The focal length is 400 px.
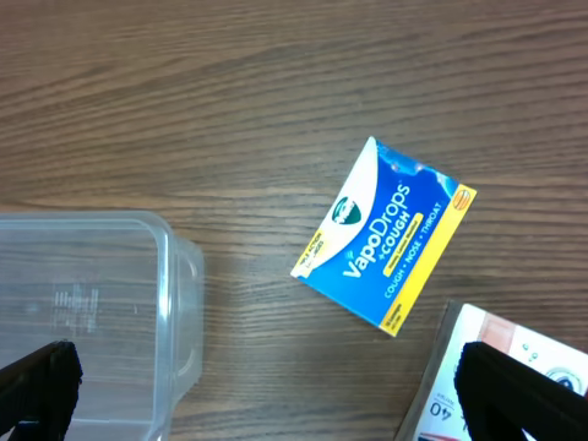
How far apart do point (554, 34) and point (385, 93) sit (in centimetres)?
13.0

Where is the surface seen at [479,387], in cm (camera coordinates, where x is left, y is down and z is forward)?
(-4.0, 3.6, 8.8)

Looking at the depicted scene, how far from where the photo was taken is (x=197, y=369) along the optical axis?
295 millimetres

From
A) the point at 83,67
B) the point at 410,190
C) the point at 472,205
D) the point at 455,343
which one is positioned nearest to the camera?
the point at 455,343

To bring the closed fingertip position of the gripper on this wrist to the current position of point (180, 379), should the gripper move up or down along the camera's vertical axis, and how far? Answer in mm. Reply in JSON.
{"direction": "down", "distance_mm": 77}

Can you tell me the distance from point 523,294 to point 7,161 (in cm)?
43.5

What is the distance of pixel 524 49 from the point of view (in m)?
0.31

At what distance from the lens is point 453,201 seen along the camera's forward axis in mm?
275

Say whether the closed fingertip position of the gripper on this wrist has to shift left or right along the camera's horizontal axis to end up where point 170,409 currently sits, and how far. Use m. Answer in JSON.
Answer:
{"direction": "left", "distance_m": 0.062}

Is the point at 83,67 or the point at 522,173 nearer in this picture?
the point at 522,173

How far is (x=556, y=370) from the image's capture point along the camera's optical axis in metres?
0.25

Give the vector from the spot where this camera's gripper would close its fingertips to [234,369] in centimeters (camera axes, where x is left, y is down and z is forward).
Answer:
(3.7, 7.8, 20.4)

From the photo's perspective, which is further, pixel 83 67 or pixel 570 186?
pixel 83 67

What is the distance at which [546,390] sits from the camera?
0.235ft

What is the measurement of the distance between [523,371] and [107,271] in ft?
1.01

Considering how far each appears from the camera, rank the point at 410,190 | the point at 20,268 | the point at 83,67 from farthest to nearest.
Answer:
the point at 83,67, the point at 20,268, the point at 410,190

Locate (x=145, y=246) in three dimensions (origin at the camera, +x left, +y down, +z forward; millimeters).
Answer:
(122, 21, 316)

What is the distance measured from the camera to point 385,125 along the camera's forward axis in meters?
0.31

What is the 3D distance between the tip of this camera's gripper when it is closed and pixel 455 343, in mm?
198

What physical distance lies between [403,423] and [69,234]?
29.9cm

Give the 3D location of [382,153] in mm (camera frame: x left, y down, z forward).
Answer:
(-61, -47, 283)

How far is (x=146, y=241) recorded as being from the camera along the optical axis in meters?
0.32

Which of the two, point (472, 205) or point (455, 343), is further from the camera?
point (472, 205)

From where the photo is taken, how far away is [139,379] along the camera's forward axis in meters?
0.30

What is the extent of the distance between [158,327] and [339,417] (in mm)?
157

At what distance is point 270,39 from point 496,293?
26.3 cm

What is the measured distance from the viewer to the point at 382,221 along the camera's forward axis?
275mm
